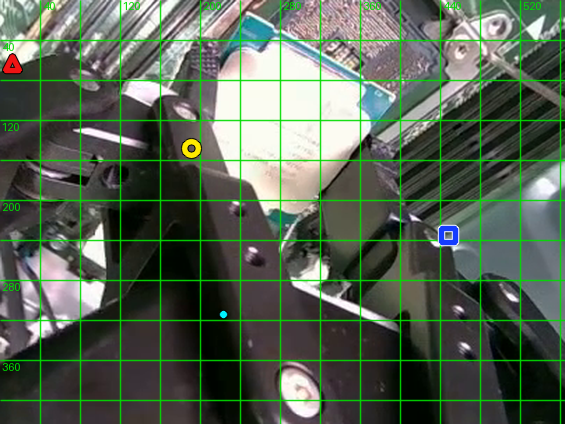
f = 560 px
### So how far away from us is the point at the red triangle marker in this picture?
The camera's distance to the point at the red triangle marker comes out to 18.0 cm.

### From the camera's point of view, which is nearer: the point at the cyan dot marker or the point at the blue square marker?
Comparing the point at the cyan dot marker and the point at the blue square marker, the smaller distance from the camera belongs to the point at the cyan dot marker.

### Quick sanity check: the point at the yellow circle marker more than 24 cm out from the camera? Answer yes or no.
No

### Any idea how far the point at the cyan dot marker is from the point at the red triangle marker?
A string stretched from the point at the cyan dot marker to the point at the red triangle marker would measure 15.3 cm.

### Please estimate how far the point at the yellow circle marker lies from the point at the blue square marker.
Measured in 3D, the distance from the point at the yellow circle marker to the point at the blue square marker is 16.1 cm.

